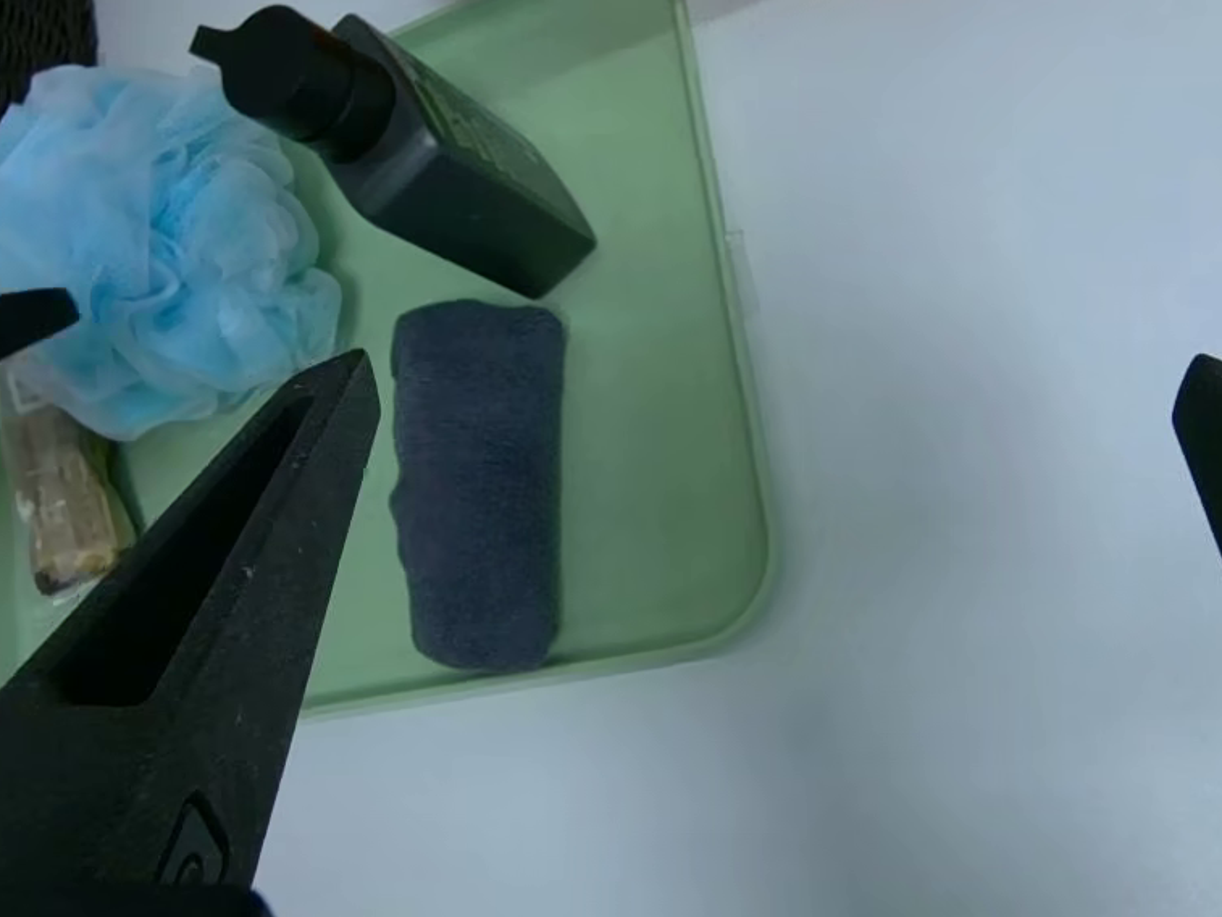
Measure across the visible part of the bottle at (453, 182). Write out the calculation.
Physical size ≈ 13.8 cm
Endpoints: (236, 28), (573, 268)
Size in pixels = √((573 − 236)² + (268 − 28)²) = 414 px
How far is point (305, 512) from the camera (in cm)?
9.6
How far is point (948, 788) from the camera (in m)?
0.312
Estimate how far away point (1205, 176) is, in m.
0.310
